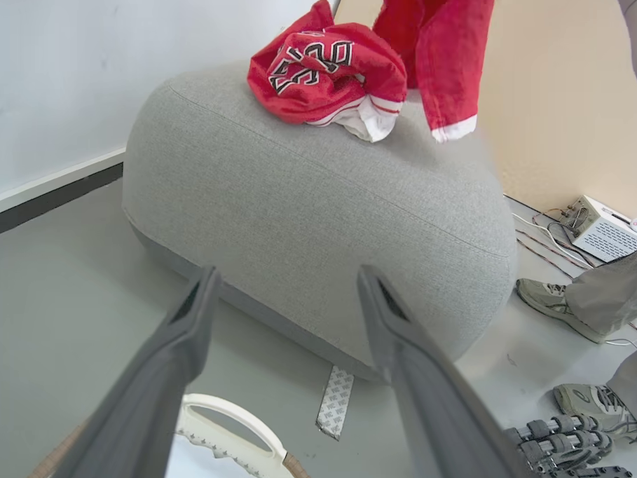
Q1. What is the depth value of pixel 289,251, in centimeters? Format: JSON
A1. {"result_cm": 44.2}

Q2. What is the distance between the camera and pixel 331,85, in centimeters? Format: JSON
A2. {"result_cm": 42.4}

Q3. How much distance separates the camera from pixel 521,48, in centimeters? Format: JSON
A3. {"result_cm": 140.6}

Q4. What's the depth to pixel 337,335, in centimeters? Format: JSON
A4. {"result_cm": 48.8}

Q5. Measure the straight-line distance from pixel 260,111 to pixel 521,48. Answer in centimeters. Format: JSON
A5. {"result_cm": 142.2}

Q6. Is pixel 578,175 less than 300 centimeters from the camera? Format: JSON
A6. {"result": true}

